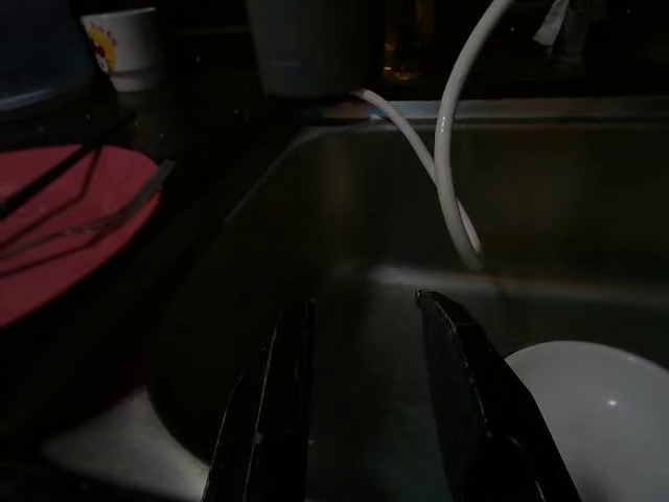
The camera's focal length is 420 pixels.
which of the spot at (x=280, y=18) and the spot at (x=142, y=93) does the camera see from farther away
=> the spot at (x=142, y=93)
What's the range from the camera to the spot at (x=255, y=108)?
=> approximately 15.3 inches
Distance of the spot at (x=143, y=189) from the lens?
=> approximately 9.1 inches
